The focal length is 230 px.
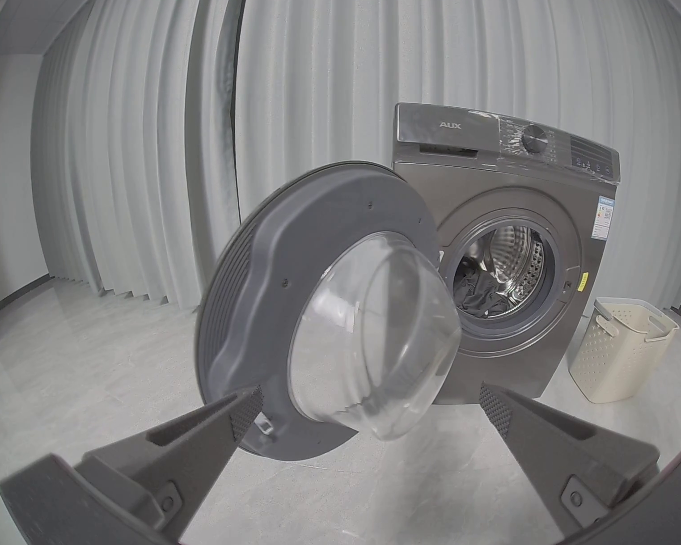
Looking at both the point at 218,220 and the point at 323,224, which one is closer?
the point at 323,224

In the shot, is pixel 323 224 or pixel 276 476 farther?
pixel 276 476

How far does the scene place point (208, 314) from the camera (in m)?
0.18

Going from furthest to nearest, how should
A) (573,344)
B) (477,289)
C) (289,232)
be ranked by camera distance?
(573,344)
(477,289)
(289,232)

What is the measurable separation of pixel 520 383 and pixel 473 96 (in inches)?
43.47

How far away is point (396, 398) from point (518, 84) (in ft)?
4.05

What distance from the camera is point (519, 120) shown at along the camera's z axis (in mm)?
340

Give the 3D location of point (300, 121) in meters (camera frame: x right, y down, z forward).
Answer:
(-0.186, -0.659, 0.907)

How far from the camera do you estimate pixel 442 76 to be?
0.73m

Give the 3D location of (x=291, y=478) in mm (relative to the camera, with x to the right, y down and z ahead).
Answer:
(-140, 533, 478)

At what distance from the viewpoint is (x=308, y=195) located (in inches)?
8.05

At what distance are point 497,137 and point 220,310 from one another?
1.770 feet

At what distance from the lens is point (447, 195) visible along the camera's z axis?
1.415 feet

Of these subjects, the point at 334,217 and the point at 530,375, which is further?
the point at 530,375

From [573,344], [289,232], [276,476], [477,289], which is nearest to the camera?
[289,232]

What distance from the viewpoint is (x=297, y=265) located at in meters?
0.20

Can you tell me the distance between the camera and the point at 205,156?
3.157 ft

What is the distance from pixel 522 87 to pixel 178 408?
1.86m

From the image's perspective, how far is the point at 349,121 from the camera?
89.4 cm

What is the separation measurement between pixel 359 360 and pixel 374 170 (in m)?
0.21

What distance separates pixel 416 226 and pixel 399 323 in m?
0.16

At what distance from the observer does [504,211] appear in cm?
42.1

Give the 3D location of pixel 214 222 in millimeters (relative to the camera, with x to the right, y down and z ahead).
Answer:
(-640, -248, 1095)
